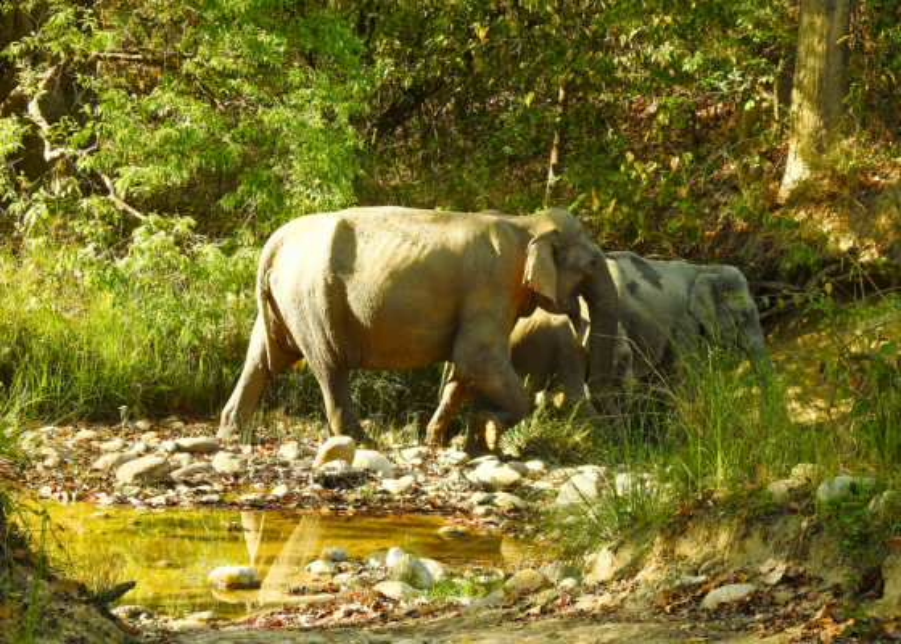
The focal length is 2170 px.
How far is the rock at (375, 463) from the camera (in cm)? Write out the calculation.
Edges: (351, 463), (394, 474)
True size ≈ 31.2 cm
Apparent size = √((394 − 351)² + (474 − 463)²) = 44 px
Distance from the camera = focal length × true size ÷ apparent size = 2170 × 31.2 ÷ 44 = 1538.7 cm
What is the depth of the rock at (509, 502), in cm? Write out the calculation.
Edges: (493, 499), (526, 506)
True size ≈ 22.2 cm
Apparent size = √((526 − 493)² + (506 − 499)²) = 34 px
Distance from the camera = focal length × true size ÷ apparent size = 2170 × 22.2 ÷ 34 = 1416.9 cm
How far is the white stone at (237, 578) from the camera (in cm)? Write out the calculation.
Edges: (208, 577), (260, 577)
True size ≈ 25.0 cm
Apparent size = 260 − 208 = 52 px
Distance from the camera = focal length × true size ÷ apparent size = 2170 × 25.0 ÷ 52 = 1043.3 cm
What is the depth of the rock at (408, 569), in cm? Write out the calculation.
Edges: (389, 567), (432, 584)
True size ≈ 22.1 cm
Apparent size = √((432 − 389)² + (584 − 567)²) = 46 px
Distance from the camera = focal length × true size ÷ apparent size = 2170 × 22.1 ÷ 46 = 1042.5 cm
